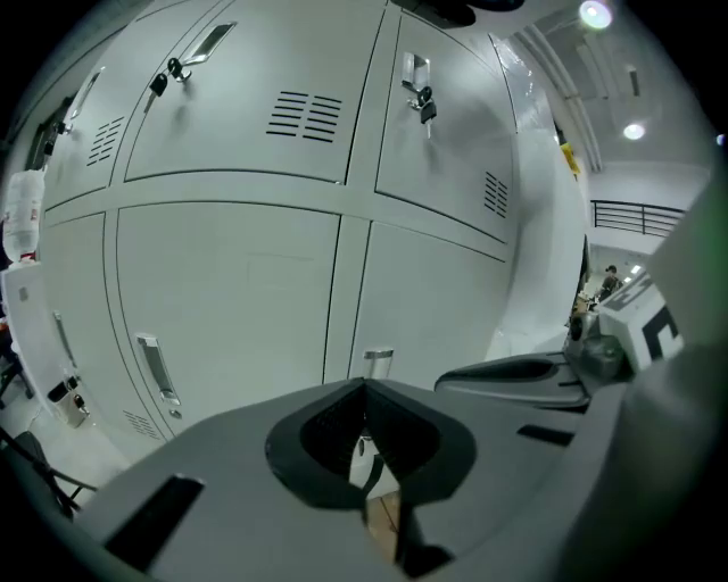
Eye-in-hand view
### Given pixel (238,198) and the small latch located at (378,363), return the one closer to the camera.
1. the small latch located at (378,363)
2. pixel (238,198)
2. pixel (238,198)

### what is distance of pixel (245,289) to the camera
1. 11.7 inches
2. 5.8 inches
2. 5.8 inches

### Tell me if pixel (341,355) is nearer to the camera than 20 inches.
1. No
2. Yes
2. Yes

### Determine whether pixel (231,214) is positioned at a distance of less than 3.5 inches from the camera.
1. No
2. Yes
1. No

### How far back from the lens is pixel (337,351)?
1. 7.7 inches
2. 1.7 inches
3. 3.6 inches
1. 7.7 inches

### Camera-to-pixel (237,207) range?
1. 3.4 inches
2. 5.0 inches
2. 5.0 inches

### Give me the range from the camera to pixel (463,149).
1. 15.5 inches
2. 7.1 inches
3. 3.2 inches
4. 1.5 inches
2. 7.1 inches

